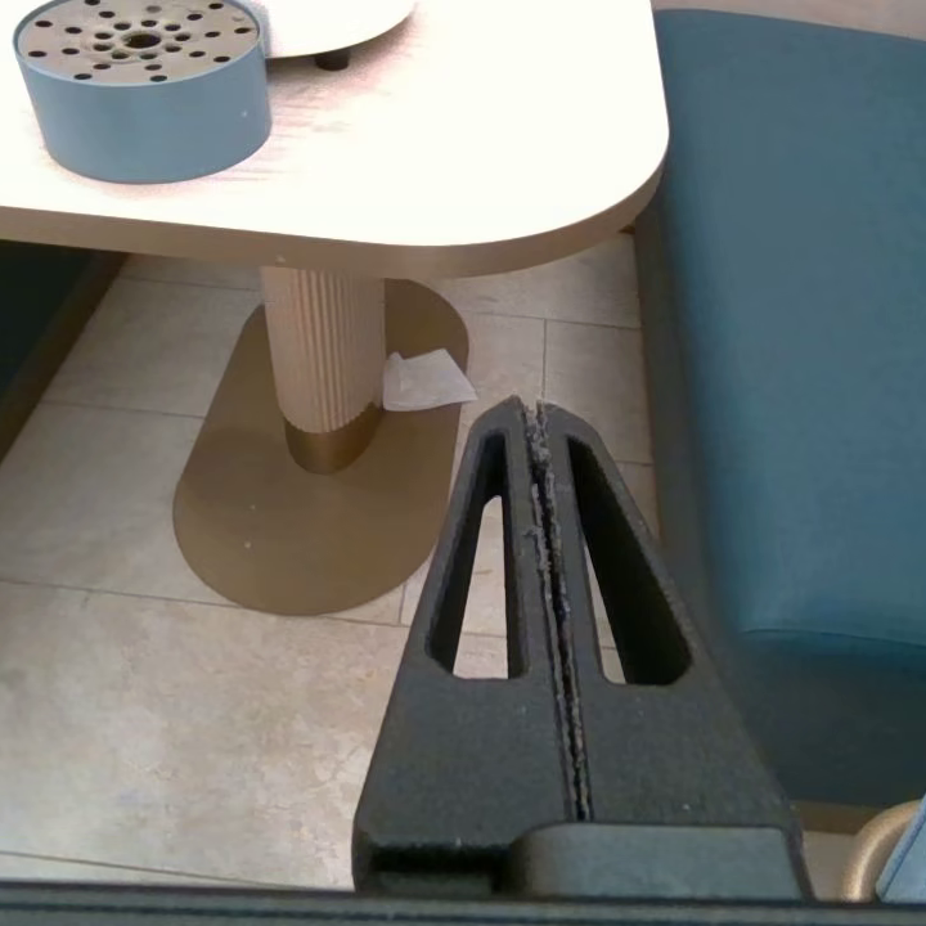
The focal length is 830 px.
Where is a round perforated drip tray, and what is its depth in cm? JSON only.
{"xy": [98, 40], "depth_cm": 40.4}
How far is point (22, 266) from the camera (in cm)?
113.5
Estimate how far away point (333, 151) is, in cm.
43.4
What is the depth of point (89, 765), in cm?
93.8
